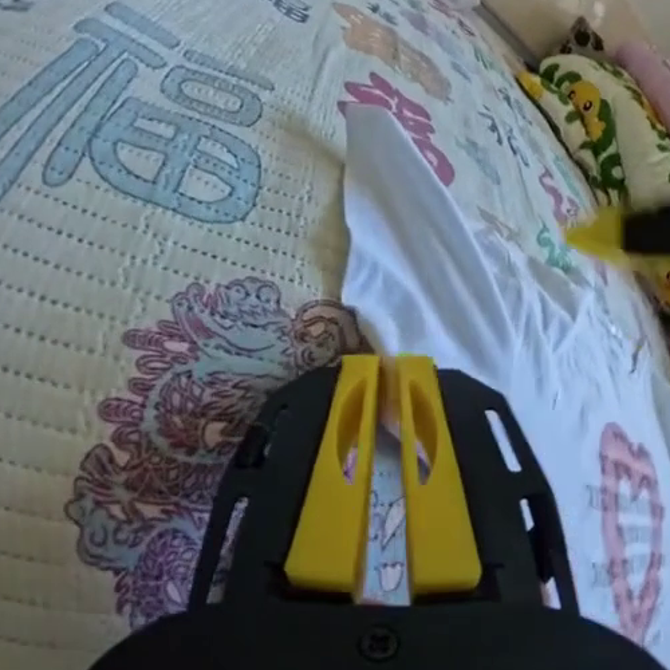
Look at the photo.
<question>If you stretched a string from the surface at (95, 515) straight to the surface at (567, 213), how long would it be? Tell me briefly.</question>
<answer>Roughly 0.642 m in a straight line.</answer>
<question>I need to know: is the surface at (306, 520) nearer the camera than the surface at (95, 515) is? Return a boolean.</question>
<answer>true</answer>
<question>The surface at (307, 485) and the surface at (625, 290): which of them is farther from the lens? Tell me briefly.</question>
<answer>The surface at (625, 290) is the more distant one.</answer>
